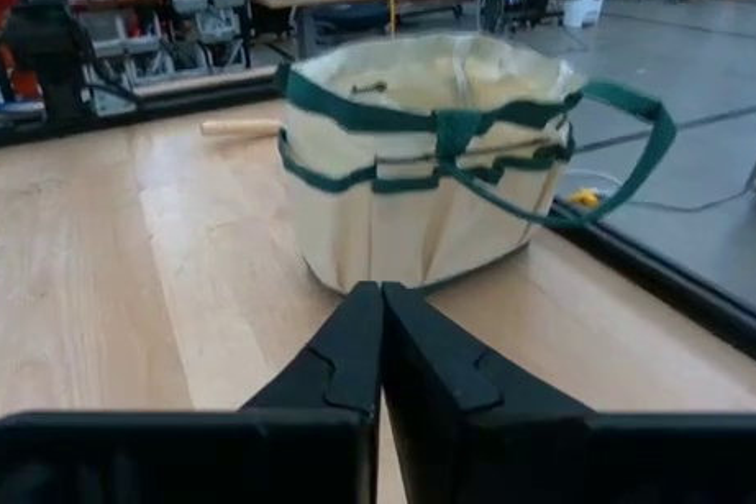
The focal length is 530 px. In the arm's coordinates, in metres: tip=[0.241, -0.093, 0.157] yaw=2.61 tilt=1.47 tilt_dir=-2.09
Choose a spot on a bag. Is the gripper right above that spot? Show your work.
Bag: pixel (445, 160)
Spot straight below the gripper: below the image
Gap right in the image ~ 0.050 m
Gap up in the image ~ 0.172 m
Image right, in the arm's axes = (cos(yaw), sin(yaw)) = (cos(2.61), sin(2.61)) = (-0.862, 0.507)
Image up, in the arm's axes = (-sin(yaw), cos(yaw)) = (-0.507, -0.862)
Move = gap right * image right + gap up * image up = 0.050 * (-0.862, 0.507) + 0.172 * (-0.507, -0.862) = (-0.130, -0.123) m
New position = tip + move = (0.241, -0.093) + (-0.130, -0.123) = (0.111, -0.216) m
Length of the move = sqrt((-0.130)**2 + (-0.123)**2) = 0.179 m
Lined up (within 0.02 m)? 0.179 >= 0.02, so no
